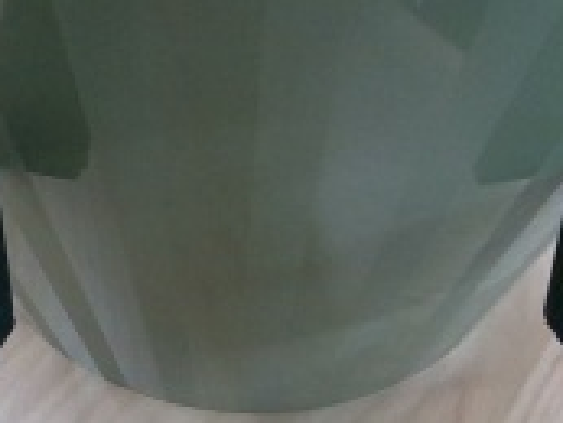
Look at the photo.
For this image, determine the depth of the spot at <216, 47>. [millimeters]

79

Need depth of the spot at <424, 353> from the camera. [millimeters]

169

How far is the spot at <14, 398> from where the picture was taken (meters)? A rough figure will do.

0.17

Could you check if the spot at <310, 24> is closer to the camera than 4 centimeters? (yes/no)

no

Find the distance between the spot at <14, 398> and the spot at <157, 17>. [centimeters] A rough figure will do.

12

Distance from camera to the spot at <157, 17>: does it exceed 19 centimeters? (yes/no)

no

